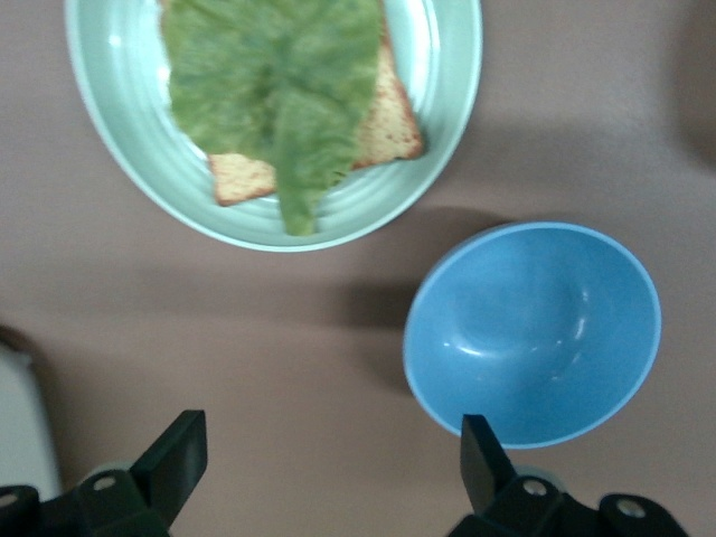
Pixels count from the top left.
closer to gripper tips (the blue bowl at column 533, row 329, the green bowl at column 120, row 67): the blue bowl
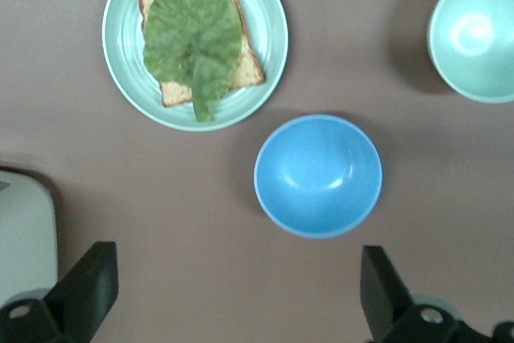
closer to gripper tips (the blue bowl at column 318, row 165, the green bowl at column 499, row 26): the blue bowl
